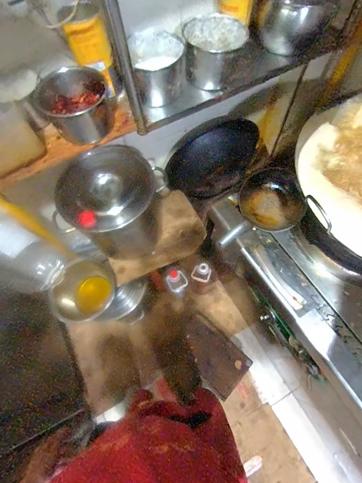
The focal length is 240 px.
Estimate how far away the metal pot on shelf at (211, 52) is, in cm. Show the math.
Edge pixels: (215, 13), (215, 91)
Physical size ≈ 24.1 cm
Apparent size = 91 − 13 = 78 px
Depth = focal length × physical size / apparent size = 240 × 24.1 / 78 = 74.2 cm
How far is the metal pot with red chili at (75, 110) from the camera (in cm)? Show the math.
Edge pixels: (33, 104), (110, 104)
Physical size ≈ 21.4 cm
Apparent size = 110 − 33 = 77 px
Depth = focal length × physical size / apparent size = 240 × 21.4 / 77 = 66.7 cm
